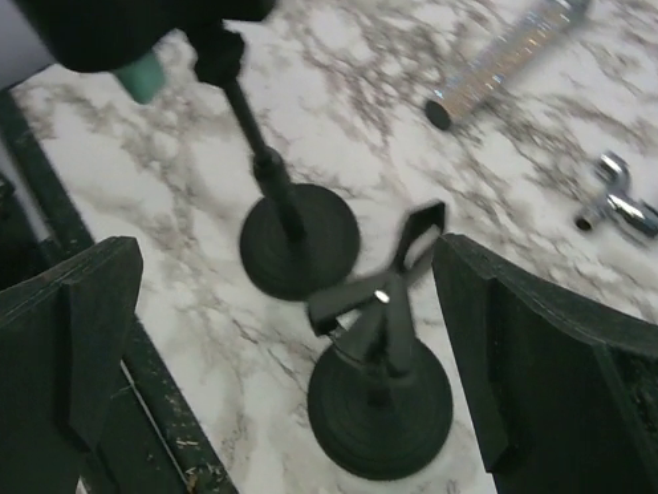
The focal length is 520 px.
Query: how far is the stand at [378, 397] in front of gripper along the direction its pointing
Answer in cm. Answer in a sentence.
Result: The along-axis distance from the fingertips to the stand at [378, 397] works out to 4.1 cm.
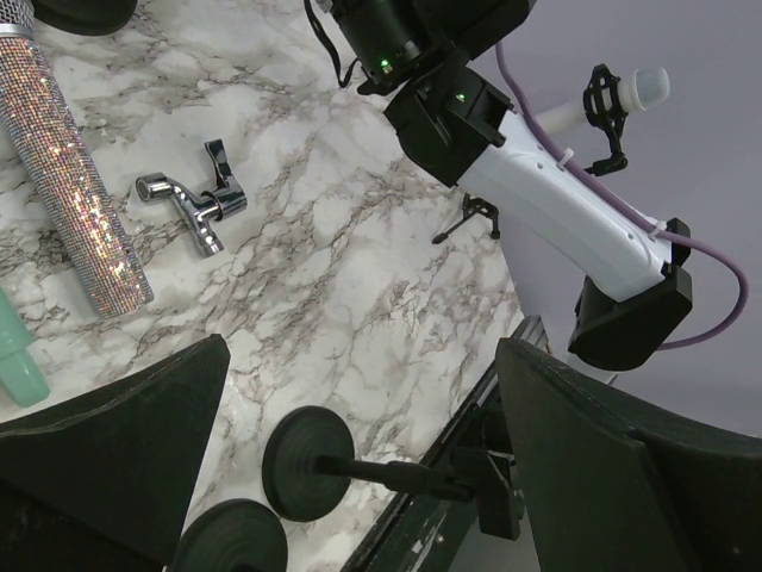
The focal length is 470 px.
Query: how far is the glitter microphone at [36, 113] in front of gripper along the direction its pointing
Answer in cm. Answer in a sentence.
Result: The along-axis distance from the fingertips to the glitter microphone at [36, 113] works out to 19.7 cm.
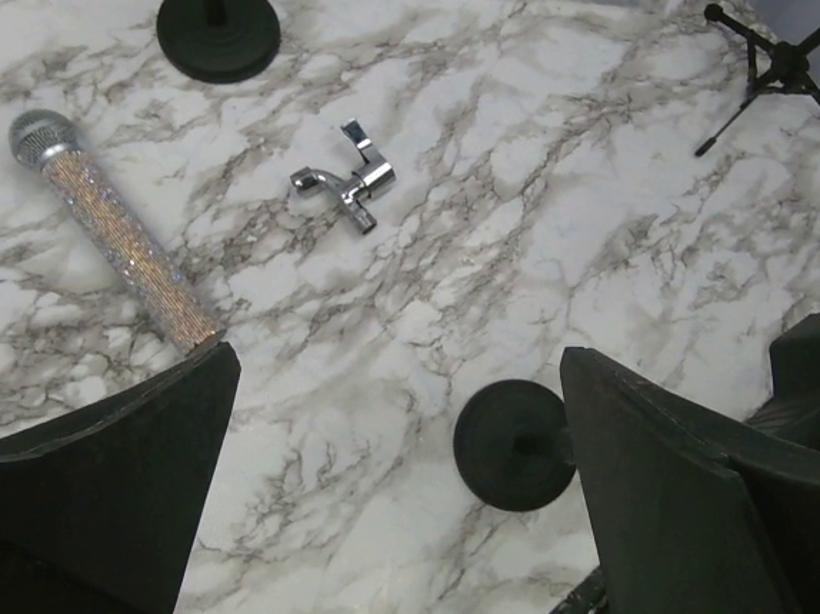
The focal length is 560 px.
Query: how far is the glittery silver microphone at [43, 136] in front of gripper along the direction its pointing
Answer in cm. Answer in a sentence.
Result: The along-axis distance from the fingertips to the glittery silver microphone at [43, 136] works out to 28.5 cm.
